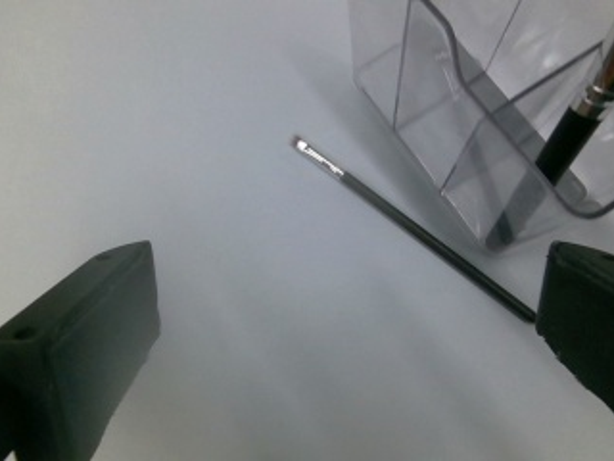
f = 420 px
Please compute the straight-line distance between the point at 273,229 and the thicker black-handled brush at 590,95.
5.7in
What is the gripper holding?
The gripper isn't holding anything.
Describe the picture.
A thin dark-handled brush lies on a pale surface beside a clear divided organizer with another brush in it, with dark gripper fingers at the left and right edges.
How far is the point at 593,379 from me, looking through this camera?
3.1in
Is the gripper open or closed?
It is open.
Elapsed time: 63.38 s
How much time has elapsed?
63.38 s
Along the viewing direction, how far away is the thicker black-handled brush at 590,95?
5.3in
